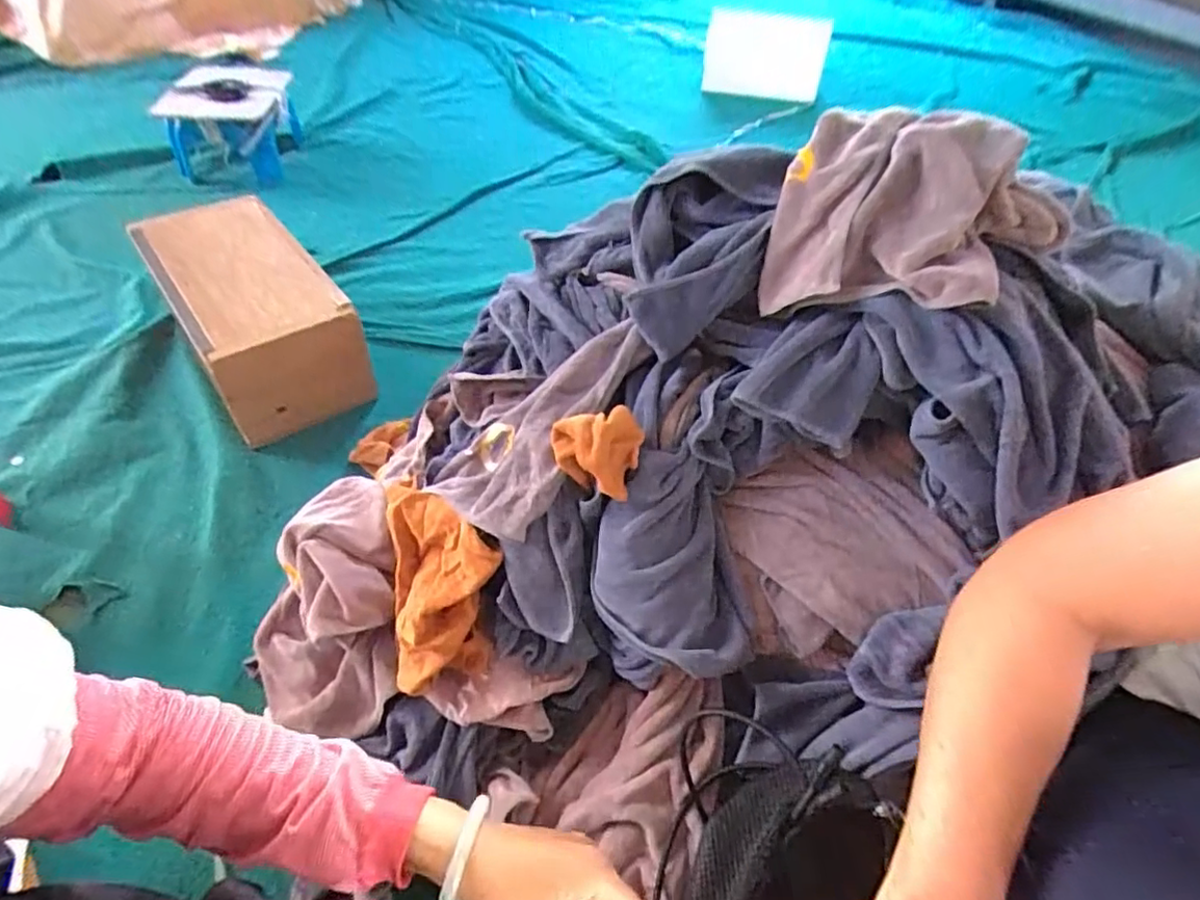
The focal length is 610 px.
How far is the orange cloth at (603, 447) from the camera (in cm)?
50.9
